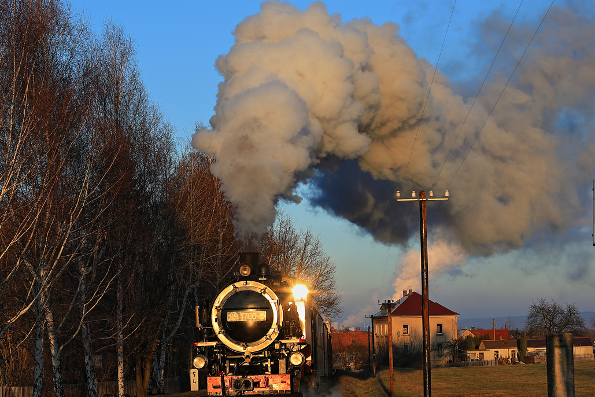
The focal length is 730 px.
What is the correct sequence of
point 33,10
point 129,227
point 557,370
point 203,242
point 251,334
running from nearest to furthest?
point 557,370
point 251,334
point 33,10
point 129,227
point 203,242

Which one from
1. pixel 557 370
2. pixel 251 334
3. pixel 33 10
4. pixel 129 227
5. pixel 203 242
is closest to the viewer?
pixel 557 370

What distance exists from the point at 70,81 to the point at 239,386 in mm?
12292

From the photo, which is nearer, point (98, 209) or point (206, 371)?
point (206, 371)

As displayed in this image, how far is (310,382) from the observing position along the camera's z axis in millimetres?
20755

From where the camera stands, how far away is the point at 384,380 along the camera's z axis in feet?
171

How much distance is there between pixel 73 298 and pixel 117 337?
4334 mm

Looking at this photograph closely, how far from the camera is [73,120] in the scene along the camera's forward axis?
2224 cm

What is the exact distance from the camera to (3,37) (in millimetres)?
18709

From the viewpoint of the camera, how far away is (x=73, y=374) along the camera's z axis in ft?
125

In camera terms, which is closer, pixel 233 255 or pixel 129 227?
pixel 129 227

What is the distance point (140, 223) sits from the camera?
93.0 feet

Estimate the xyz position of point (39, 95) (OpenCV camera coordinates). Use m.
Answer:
(-6.86, -2.74, 19.08)

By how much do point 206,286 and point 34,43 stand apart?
20699 millimetres

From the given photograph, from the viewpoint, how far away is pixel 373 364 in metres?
72.1

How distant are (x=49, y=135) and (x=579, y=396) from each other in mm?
20696

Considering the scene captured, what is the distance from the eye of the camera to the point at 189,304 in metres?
36.5

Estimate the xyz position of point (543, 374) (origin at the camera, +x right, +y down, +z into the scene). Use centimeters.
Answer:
(1608, 1154, 4933)

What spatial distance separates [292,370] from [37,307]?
334 inches

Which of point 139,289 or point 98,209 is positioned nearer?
point 98,209

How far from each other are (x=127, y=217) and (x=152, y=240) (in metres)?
3.81

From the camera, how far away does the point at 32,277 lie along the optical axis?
2318 cm

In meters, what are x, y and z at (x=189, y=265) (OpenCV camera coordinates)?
(-4.90, 3.05, 32.96)
